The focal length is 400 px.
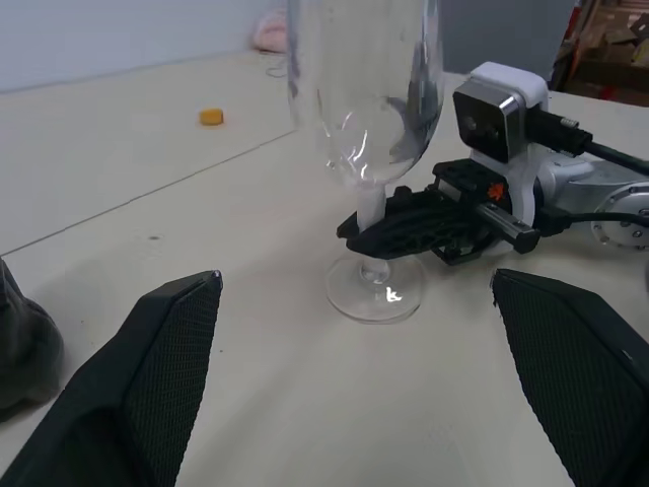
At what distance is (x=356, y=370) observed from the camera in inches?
8.68

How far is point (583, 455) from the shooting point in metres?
0.069

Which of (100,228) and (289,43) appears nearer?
(289,43)

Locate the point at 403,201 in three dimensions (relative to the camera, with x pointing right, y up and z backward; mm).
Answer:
(45, 27, -239)

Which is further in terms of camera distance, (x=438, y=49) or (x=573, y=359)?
(x=438, y=49)

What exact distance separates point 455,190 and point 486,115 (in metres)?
0.047

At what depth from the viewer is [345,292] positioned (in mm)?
267

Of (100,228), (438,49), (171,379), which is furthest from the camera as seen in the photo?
(100,228)

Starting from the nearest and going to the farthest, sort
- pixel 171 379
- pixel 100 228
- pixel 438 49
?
pixel 171 379 → pixel 438 49 → pixel 100 228

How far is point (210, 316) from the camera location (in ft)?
0.306

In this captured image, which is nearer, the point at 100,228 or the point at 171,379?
the point at 171,379

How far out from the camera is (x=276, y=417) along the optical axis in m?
0.196

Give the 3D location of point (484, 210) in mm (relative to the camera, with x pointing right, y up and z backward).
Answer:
(91, 21, -233)

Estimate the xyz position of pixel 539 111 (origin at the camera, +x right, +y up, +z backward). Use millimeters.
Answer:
(110, 70, -206)

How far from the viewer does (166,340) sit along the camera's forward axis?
0.230 ft

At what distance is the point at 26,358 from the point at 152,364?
0.510 feet

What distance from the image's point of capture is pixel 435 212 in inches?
9.31

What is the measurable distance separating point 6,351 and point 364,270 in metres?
0.198

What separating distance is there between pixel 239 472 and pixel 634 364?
0.164 m

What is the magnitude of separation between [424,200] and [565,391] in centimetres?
17.8

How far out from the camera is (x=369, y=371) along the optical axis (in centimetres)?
22.0

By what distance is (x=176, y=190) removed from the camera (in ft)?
1.192

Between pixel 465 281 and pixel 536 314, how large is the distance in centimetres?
20.8
